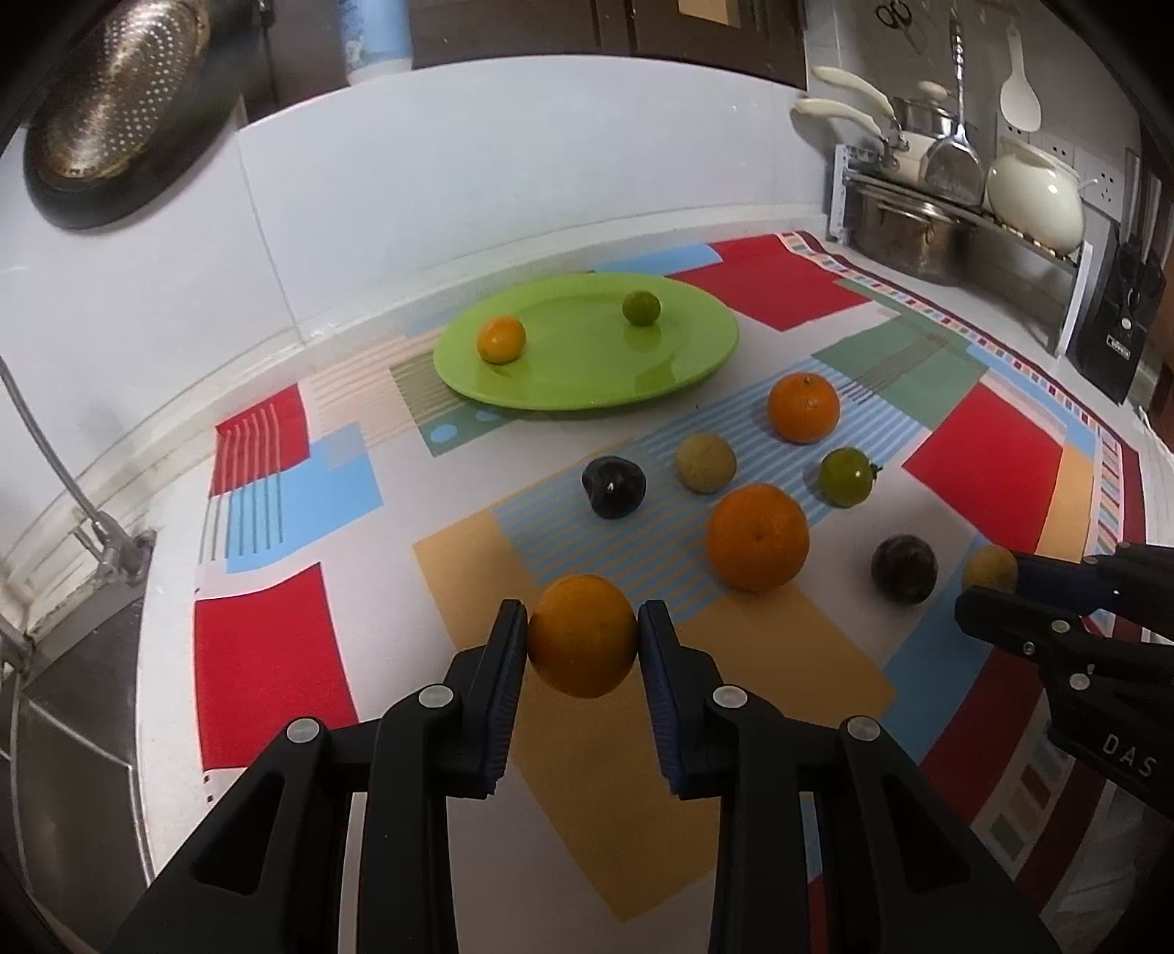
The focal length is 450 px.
**Question:** Report the depth value at the lime. (Unit: centimeters)
**Answer:** 31.7 cm

**Question:** Confirm or deny: the little orange fruit is wider than 6 cm.
**Answer:** no

**Question:** The little orange fruit — depth? (Unit: centimeters)
**Answer:** 28.9 cm

